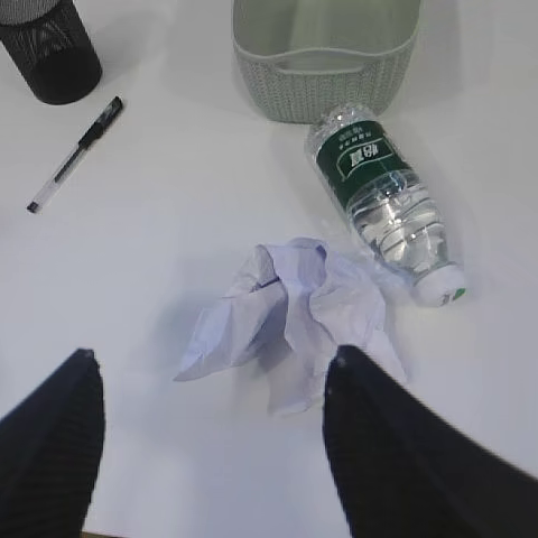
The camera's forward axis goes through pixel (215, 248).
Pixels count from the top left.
Prompt: Give me the signed offset of the bottle from the camera along each of the axes x right, y up, z backward, in m.
Response: (0.121, 0.035, -0.400)

Prompt: Along the camera axes (x right, y up, z backward), how far is the dark green label from the camera in each direction? Give signed values in m.
Response: (0.110, 0.066, -0.413)

